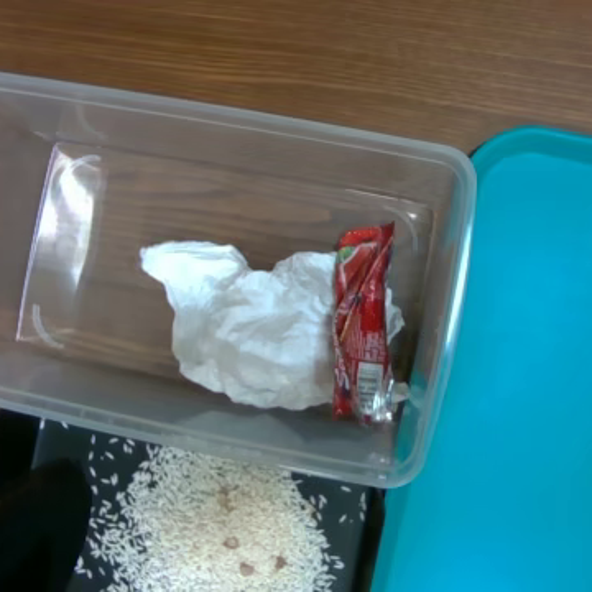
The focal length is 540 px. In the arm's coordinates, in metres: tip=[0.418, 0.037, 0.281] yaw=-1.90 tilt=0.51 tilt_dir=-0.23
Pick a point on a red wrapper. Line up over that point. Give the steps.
Red wrapper: pixel (365, 245)
Going straight down, the gripper lands at: (365, 367)
Offset right in the image ≈ -0.001 m
Offset up in the image ≈ 0.080 m
Image right, in the arm's axes = (cos(yaw), sin(yaw)) = (cos(-1.90), sin(-1.90)) = (-0.323, -0.946)
Image up, in the arm's axes = (-sin(yaw), cos(yaw)) = (0.946, -0.323)
Move = offset right * image right + offset up * image up = -0.001 * (-0.323, -0.946) + 0.080 * (0.946, -0.323) = (0.076, -0.025) m
Goal = tip + move = (0.418, 0.037) + (0.076, -0.025) = (0.494, 0.012) m
Length of the move = sqrt(0.076^2 + (-0.025)^2) = 0.080 m
Already lined up (within 0.02 m)? 0.080 >= 0.02, so no
